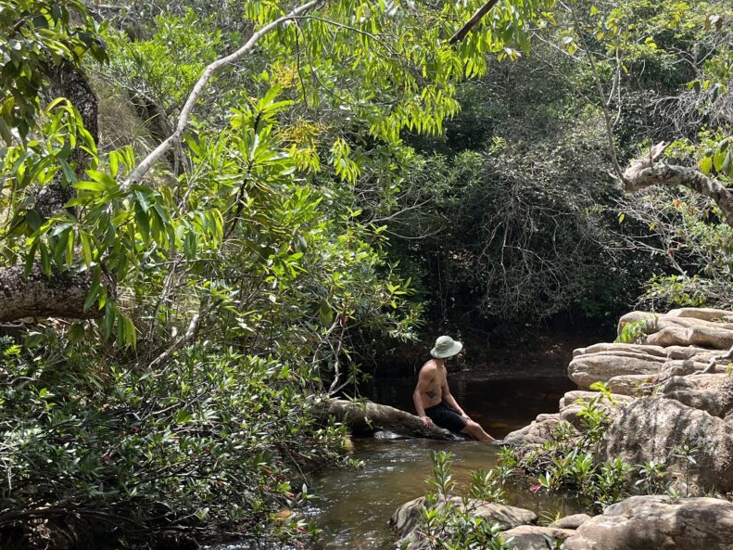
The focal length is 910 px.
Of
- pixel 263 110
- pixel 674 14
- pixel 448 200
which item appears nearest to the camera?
pixel 263 110

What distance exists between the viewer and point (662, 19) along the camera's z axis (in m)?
8.46

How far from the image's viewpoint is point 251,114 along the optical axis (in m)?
4.84

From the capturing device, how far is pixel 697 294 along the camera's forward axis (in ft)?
38.5

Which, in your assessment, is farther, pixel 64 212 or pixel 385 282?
pixel 385 282

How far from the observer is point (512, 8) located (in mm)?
5429

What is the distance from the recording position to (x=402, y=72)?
6407 mm

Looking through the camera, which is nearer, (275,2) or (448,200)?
(275,2)

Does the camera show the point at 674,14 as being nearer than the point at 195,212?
No

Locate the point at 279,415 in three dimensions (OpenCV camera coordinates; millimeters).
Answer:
(-643, 1060, 7015)

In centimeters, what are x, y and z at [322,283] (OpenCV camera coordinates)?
(-36, 7, 780)

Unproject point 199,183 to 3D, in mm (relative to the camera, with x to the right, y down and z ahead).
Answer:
(-760, -423, 4383)

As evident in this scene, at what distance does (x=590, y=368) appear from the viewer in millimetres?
9573

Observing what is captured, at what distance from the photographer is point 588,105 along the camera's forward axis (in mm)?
14914

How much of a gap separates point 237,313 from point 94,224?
9.50 feet

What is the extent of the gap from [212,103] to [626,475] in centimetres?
710

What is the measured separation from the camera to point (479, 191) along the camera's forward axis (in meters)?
16.1

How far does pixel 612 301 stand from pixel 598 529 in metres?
13.3

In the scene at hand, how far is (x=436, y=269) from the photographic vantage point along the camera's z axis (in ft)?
55.6

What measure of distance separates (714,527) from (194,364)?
139 inches

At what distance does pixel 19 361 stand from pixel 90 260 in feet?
7.28

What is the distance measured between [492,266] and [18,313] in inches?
524

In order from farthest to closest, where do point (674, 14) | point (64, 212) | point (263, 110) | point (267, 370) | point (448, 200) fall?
point (448, 200) > point (674, 14) > point (267, 370) > point (263, 110) > point (64, 212)
